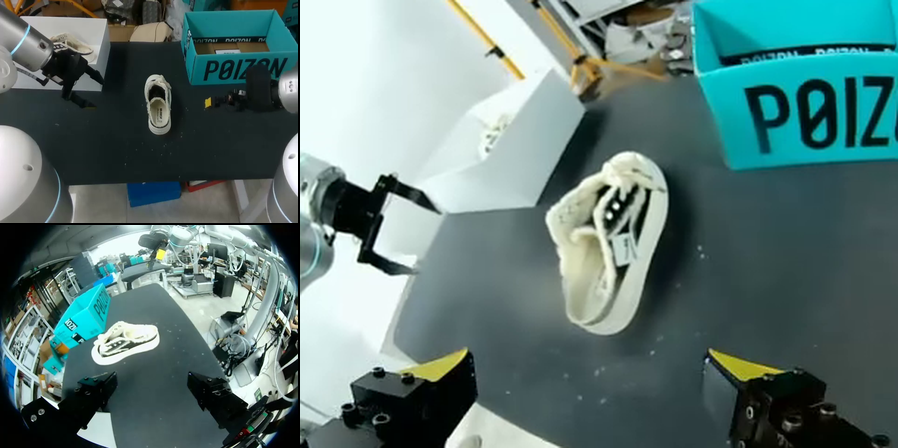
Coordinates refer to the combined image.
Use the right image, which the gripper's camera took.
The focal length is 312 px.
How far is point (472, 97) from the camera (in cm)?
173.0
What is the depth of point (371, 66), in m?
1.194
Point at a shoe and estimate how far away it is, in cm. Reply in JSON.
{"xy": [607, 238], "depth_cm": 33.8}
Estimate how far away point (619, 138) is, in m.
0.559
